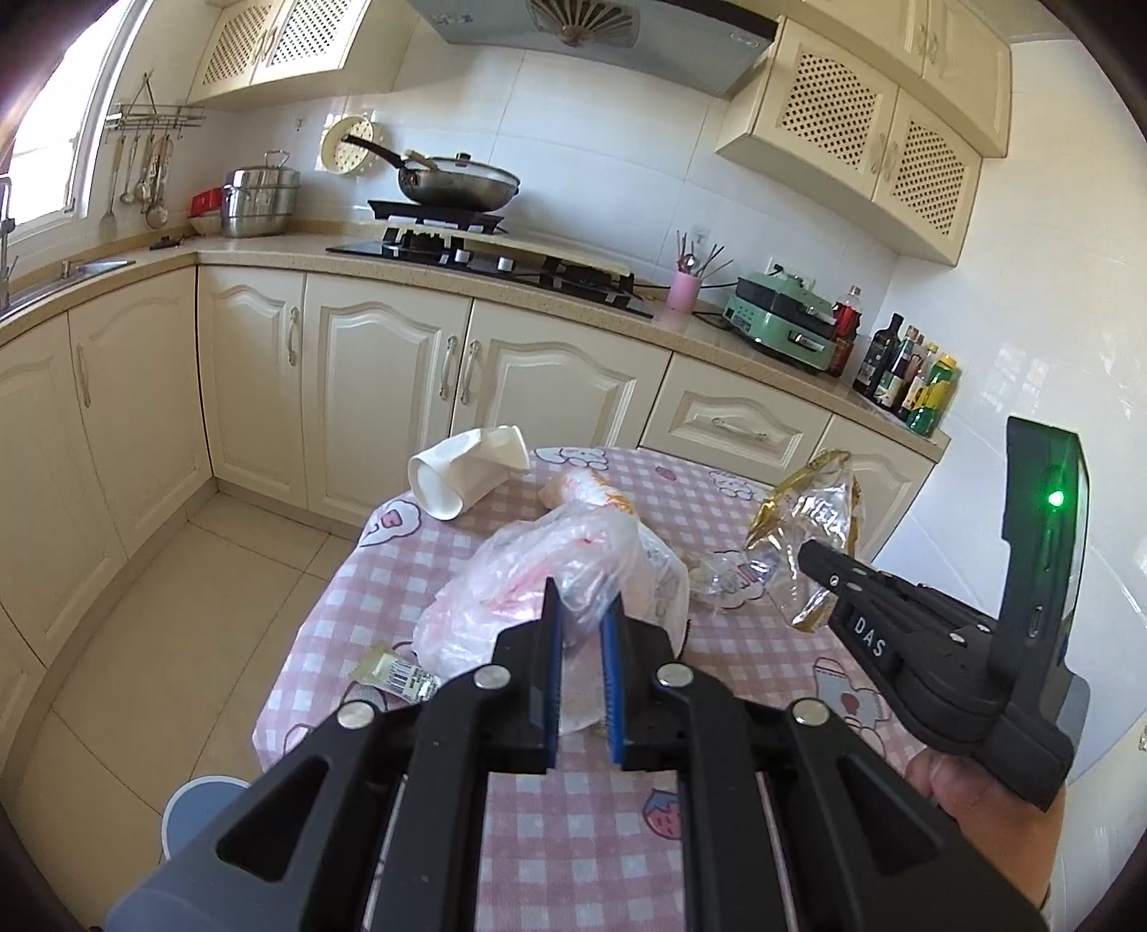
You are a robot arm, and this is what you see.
The overall length of the crumpled white paper bag at x=465, y=470 works out to 9 centimetres.
Between the crumpled white paper bag at x=465, y=470 and the checked table at x=586, y=842, the one that comes first in depth is the checked table.
The distance of the small silver wrapper at x=393, y=674 from the crumpled white paper bag at x=465, y=470 is about 15 centimetres.
In this image, the depth of the small silver wrapper at x=393, y=674 is roughly 21 centimetres.
